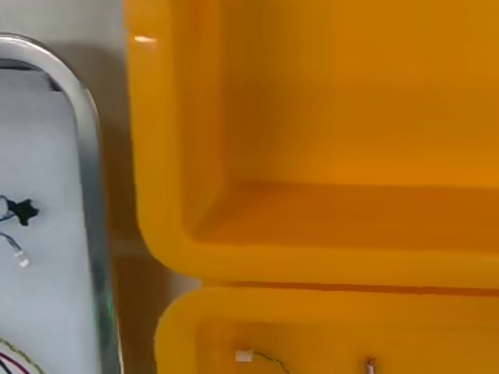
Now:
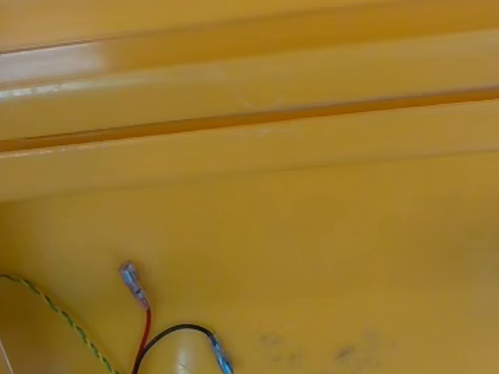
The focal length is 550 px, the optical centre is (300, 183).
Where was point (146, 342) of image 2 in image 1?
out of view
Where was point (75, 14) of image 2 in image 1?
[387, 167]
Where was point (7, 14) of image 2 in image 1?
[333, 160]
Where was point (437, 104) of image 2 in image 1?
out of view
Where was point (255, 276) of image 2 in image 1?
out of view
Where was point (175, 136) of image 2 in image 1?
out of view
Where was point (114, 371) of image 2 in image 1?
out of view
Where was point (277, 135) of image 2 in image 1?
out of view
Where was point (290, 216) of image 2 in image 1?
out of view
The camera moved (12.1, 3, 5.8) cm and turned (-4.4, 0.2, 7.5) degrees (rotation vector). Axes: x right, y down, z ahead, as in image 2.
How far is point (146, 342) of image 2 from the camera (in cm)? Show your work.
In image 1: out of view, so can't triangulate
Depth ~ 25.3 cm
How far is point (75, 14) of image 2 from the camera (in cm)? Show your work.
In image 1: (387, 167)
Lens distortion: small
Corrected for the turn = (387, 167) rotated by (4.4, -0.2, -7.5) degrees = (380, 114)
Shift in x = 380 - 75 = 305 px
Pixels from centre = 380 - 300 = 80 px
Depth = (focal length * move right - pixels from centre * move ahead) / shift = (550 * 12.1 - 80 * 5.8) / 305 = (6655 - 464) / 305 = 6191 / 305 = 20.3 cm
